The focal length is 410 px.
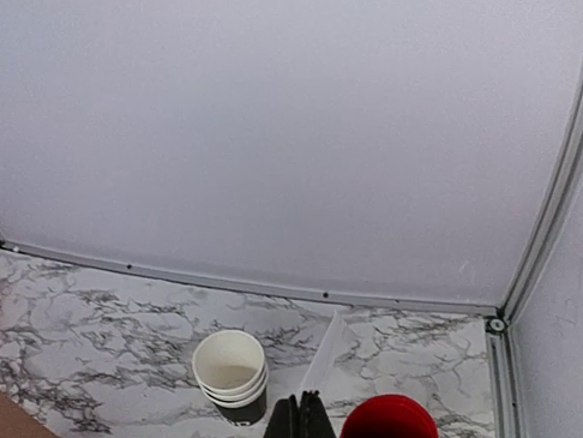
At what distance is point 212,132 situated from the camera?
0.591m

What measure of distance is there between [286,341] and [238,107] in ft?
1.230

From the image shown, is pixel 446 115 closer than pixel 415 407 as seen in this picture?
No

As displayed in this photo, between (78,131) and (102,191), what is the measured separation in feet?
0.409

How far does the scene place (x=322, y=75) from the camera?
0.506 metres

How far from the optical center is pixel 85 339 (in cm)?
66.5

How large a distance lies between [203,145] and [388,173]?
0.906 feet

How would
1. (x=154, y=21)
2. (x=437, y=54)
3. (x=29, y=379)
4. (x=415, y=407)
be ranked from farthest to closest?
1. (x=29, y=379)
2. (x=154, y=21)
3. (x=437, y=54)
4. (x=415, y=407)

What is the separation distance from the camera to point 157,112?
589 millimetres

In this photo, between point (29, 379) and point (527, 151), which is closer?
point (527, 151)

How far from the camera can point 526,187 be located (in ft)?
1.764

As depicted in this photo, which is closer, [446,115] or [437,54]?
[437,54]

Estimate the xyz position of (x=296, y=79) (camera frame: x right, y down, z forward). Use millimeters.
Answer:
(7, -180, 517)

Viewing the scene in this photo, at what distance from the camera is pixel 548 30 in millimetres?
400

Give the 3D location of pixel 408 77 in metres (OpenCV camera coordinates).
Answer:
(0.147, -0.176, 0.484)

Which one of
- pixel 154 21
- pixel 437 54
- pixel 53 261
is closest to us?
pixel 437 54

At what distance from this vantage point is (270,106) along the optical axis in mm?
548

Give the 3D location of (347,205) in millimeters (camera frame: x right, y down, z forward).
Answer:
(84, -20, 624)

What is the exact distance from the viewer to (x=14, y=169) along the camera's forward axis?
0.735m

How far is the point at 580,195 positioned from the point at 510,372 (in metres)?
0.315

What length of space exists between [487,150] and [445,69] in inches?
5.20

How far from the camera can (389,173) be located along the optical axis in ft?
1.884

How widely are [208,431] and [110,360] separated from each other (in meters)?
0.217
